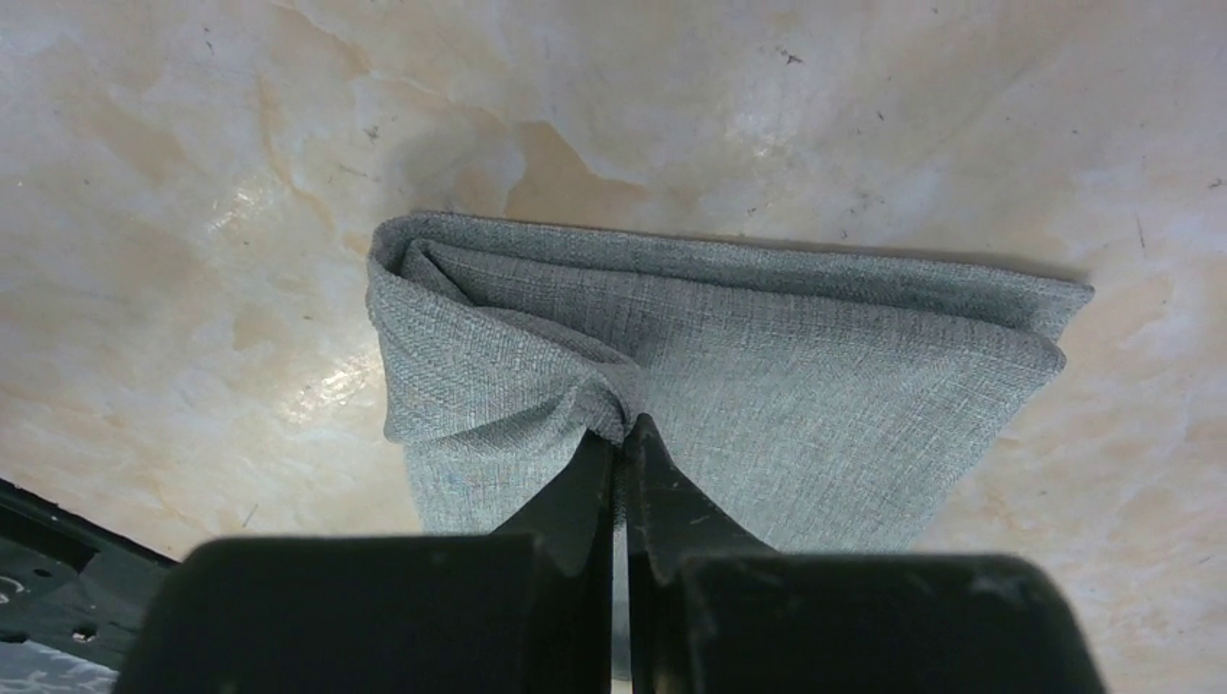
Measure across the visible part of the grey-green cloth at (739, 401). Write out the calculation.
Physical span ≈ 16.8 cm
Edges: (385, 367), (1000, 427)
Apparent span = √((1000 − 385)² + (427 − 367)²) = 618 px
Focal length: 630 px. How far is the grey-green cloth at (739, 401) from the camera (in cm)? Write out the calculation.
Distance from the camera = focal length × physical span / apparent span = 630 × 16.8 / 618 = 17.1 cm
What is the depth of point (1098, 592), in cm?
25.8
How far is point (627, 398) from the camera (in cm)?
13.8
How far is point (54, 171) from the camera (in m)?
0.144
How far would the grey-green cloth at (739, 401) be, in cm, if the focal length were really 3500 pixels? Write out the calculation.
Distance from the camera = focal length × physical span / apparent span = 3500 × 16.8 / 618 = 95.1 cm
